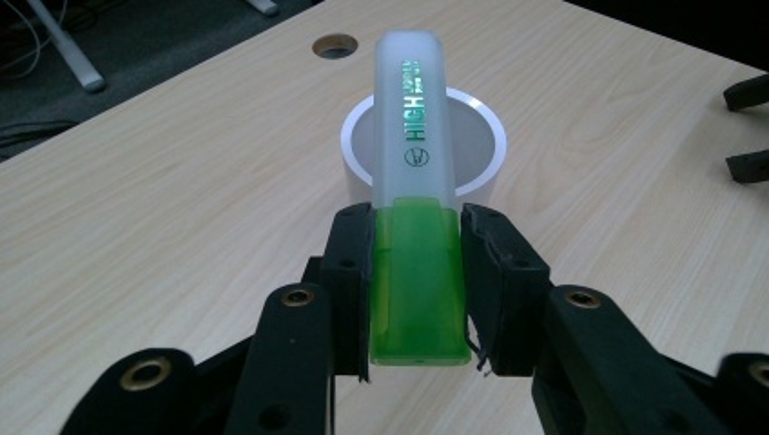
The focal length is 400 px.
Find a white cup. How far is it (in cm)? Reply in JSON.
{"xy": [479, 140], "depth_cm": 22.2}
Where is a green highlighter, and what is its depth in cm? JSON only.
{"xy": [418, 281], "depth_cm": 8.3}
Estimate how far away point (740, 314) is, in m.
0.247
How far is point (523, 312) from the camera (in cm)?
7.5
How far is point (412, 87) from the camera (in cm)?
11.6
